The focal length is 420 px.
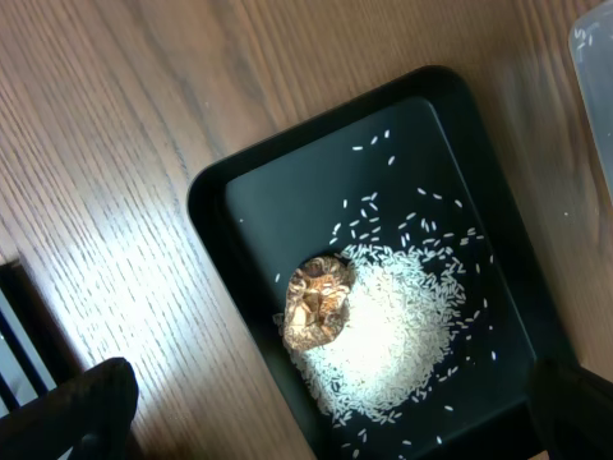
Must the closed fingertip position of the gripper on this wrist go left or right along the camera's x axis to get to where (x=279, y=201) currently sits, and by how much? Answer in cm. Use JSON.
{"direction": "left", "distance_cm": 2.3}

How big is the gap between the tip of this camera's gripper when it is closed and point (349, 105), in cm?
19.3

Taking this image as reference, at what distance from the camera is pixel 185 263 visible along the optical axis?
0.292 m

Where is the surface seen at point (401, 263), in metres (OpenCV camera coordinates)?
(0.069, 0.024, 0.296)

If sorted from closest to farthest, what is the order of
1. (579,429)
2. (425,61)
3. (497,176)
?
(579,429) → (497,176) → (425,61)

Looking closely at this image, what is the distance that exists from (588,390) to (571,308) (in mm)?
287

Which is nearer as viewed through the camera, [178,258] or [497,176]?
[497,176]

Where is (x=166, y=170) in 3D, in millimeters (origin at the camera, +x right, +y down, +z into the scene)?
(-94, -40, 285)

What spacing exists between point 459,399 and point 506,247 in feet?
0.401

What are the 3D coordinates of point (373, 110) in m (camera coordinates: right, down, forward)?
(0.046, -0.081, 0.278)

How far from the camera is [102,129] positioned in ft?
0.919

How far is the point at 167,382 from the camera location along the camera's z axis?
0.301 meters

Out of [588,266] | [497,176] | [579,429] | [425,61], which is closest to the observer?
[579,429]

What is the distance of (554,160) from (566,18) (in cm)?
10.3

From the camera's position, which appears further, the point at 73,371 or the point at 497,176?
the point at 73,371

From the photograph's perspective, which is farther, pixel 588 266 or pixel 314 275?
pixel 588 266

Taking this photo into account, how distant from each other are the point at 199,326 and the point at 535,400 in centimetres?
24.5

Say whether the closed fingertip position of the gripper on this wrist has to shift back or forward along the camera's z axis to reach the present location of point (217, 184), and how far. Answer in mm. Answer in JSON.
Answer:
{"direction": "forward", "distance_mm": 181}

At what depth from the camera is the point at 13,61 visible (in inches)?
10.77

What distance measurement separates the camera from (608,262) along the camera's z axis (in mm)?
308

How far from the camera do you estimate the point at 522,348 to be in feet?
1.012

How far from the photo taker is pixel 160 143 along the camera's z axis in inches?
11.13

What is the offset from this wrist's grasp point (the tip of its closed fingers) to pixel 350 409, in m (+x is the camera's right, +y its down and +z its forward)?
(0.028, 0.100, 0.211)

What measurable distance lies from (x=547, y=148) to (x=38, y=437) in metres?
0.332

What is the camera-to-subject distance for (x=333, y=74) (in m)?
0.283

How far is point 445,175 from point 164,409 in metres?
0.262

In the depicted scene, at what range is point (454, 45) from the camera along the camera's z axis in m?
0.286
